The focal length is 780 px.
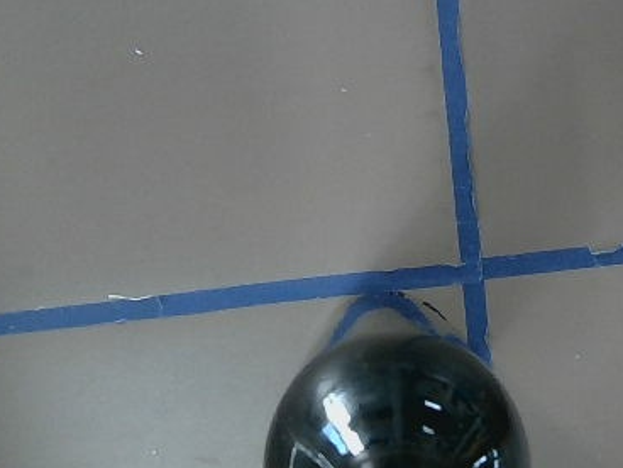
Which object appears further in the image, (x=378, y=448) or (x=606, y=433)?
(x=606, y=433)

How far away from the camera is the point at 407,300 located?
1.160 feet

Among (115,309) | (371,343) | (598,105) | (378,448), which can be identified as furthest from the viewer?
(115,309)

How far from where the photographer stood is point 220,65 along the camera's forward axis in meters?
0.360

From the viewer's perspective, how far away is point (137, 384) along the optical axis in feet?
1.213

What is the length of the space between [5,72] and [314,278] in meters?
0.166

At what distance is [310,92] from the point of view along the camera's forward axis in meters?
0.357

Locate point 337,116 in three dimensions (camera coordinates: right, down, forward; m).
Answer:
(0.012, -0.053, 0.357)

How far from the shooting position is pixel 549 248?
13.80 inches

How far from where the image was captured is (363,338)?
0.703 ft

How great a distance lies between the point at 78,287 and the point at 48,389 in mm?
49

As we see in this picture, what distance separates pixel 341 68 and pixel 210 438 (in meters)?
0.180

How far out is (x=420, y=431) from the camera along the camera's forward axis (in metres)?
0.186

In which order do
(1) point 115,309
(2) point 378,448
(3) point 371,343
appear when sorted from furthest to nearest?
(1) point 115,309 → (3) point 371,343 → (2) point 378,448

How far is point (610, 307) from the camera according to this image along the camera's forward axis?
13.75 inches

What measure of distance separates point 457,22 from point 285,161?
10.0cm

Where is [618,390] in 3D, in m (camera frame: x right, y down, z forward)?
(0.143, 0.073, 0.350)

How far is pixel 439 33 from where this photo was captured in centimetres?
35.1

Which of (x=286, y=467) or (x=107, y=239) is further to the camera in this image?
(x=107, y=239)

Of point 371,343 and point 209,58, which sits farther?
point 209,58

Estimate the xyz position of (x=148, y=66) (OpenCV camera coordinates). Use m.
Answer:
(-0.073, -0.075, 0.363)

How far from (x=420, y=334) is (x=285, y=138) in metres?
0.168
